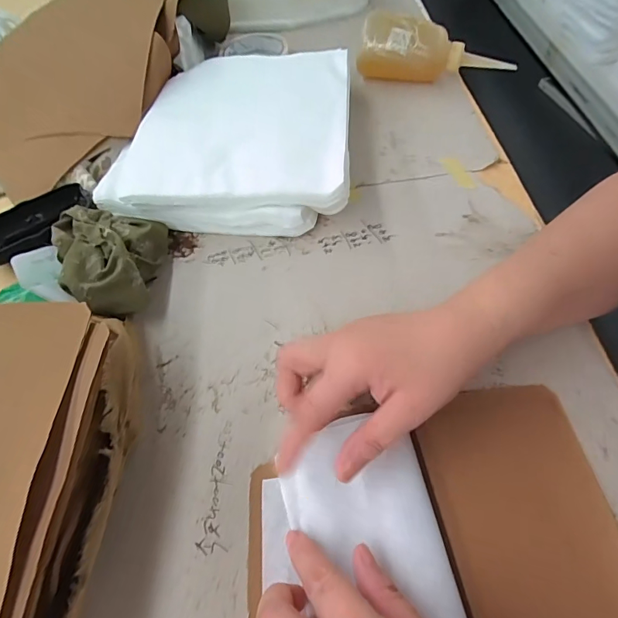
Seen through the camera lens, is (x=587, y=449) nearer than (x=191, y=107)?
Yes

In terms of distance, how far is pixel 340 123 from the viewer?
0.40 metres

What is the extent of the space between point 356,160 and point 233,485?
0.33 meters

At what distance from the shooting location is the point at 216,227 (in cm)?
39.8

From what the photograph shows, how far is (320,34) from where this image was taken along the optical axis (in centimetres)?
60.9

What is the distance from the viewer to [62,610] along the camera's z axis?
22.0 centimetres

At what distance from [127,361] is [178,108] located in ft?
0.93

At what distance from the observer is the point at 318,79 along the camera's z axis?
44.1 cm

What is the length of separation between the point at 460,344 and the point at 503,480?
0.320 feet

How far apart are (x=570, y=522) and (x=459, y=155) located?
33.7 cm

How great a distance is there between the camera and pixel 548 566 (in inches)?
9.48

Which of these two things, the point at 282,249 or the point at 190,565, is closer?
the point at 190,565

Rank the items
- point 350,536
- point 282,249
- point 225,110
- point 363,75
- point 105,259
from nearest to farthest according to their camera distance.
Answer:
point 350,536, point 105,259, point 282,249, point 225,110, point 363,75

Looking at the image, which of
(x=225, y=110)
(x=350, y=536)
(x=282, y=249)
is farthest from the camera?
(x=225, y=110)

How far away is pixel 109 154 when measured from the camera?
0.45m

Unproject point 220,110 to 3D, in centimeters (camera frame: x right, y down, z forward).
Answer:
(-9.2, -20.6, 43.3)

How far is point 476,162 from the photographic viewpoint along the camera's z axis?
1.379 ft

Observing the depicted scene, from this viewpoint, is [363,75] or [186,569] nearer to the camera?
[186,569]

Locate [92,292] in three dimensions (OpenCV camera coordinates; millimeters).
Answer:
(-169, -13, 325)

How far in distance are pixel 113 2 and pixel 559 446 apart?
0.67 metres

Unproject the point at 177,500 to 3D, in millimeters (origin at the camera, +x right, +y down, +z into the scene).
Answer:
(-88, 128, 279)

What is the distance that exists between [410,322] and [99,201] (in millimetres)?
322

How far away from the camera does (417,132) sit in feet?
1.50
